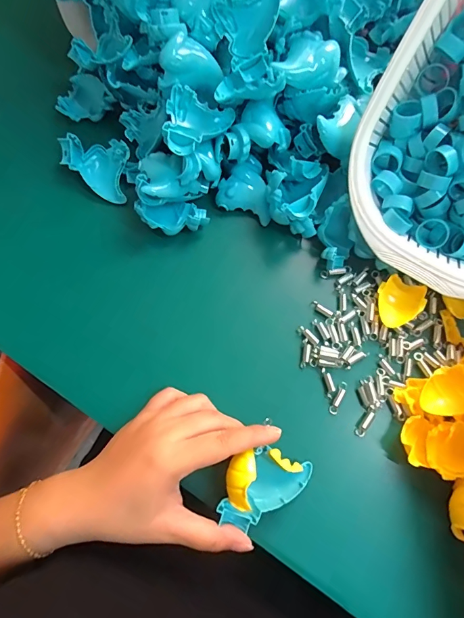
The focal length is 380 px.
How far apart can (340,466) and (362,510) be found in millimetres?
37

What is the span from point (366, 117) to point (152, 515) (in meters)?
0.339

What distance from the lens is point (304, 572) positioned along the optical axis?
310 mm

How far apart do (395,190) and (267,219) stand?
11.7cm

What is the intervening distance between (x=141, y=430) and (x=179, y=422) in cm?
2.9

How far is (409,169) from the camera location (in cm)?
34.1

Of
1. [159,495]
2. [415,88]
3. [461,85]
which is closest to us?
[159,495]

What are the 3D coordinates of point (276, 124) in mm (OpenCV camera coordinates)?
(40, -165, 342)

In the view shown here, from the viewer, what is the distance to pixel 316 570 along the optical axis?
12.16 inches

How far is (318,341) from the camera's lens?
0.342 metres

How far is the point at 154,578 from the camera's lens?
11.90 inches

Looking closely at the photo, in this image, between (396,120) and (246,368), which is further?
(246,368)

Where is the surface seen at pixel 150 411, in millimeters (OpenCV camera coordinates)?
(-65, 82, 306)

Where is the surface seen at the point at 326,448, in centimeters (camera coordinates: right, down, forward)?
(8.1, 12.0, 33.0)

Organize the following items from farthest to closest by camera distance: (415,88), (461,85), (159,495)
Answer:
(415,88)
(461,85)
(159,495)

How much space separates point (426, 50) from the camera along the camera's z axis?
31.3cm

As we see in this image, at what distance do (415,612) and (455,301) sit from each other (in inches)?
9.95

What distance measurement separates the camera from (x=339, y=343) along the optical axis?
34.3 cm

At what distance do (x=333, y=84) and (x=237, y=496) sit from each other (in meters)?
0.348

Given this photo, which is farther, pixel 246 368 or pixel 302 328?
pixel 246 368

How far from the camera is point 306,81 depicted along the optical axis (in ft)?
1.095

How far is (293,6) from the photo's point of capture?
339 millimetres
